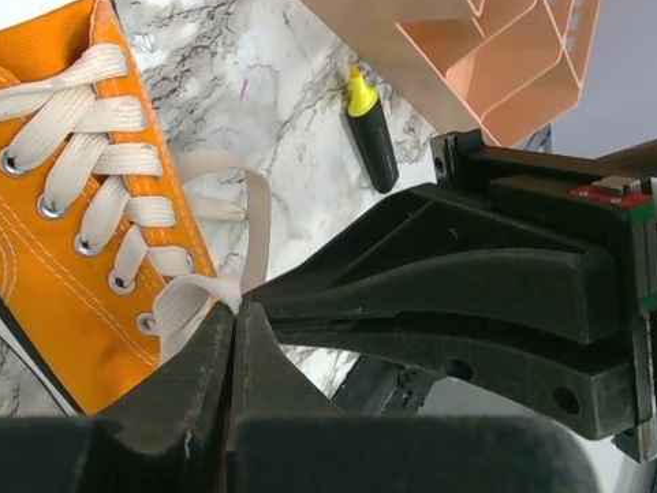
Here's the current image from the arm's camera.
Q1. Along the viewing direction, how far away is the point at (213, 85)?
A1. 276 millimetres

Q2. Guess how far the point at (622, 60) is from the lens.
A2. 669 millimetres

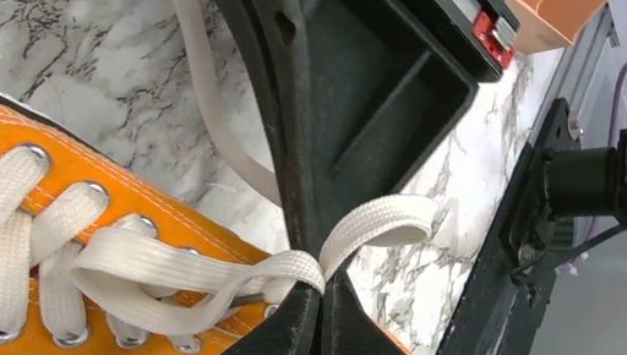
Q3. Along the viewing direction, how far away is the point at (437, 175)?
A3. 368 millimetres

Q4. Guess how far the point at (595, 167) is from the lens.
A4. 441 millimetres

